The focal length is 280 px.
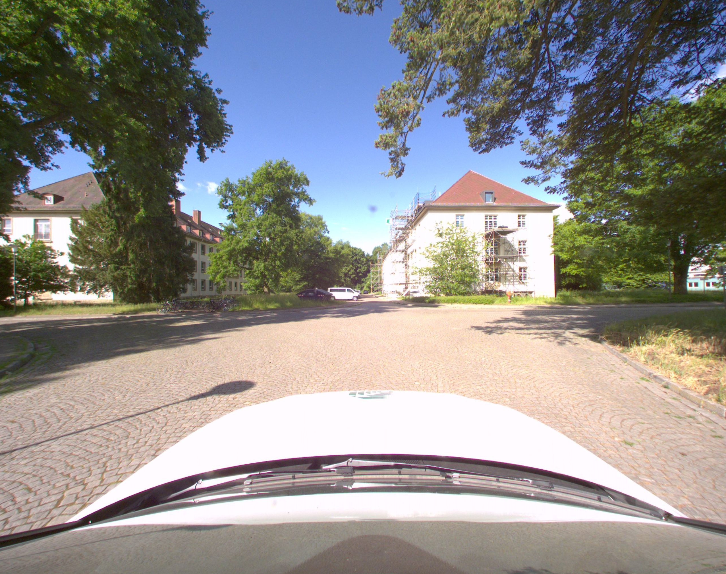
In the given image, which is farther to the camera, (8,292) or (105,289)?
(105,289)

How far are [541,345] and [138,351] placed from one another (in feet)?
36.9

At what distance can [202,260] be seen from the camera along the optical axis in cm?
5505

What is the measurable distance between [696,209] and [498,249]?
109 ft

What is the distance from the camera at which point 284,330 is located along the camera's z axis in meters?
11.0

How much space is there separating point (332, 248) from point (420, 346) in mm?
60579

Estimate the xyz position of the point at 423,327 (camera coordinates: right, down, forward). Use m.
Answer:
(2.46, 1.61, 11.09)

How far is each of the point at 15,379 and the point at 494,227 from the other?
40019 mm

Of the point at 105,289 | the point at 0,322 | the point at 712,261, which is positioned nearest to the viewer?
the point at 0,322

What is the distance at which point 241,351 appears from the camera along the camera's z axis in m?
7.20

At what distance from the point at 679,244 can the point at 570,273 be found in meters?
20.4

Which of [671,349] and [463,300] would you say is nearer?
[671,349]

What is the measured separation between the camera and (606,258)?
24.4 meters

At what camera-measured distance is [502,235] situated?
35.1m

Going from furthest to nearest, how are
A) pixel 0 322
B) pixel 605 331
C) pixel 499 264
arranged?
pixel 499 264 → pixel 0 322 → pixel 605 331

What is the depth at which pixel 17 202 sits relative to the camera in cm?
820

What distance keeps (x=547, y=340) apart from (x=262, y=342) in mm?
8570

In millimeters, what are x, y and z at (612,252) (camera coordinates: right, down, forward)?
(21810, -2974, 23658)

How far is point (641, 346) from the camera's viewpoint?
6.10 meters

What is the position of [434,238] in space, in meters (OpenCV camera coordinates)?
(9.34, -6.28, 35.69)

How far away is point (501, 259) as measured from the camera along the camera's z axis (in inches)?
1407

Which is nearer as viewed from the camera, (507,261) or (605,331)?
(605,331)

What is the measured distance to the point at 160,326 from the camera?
43.8ft
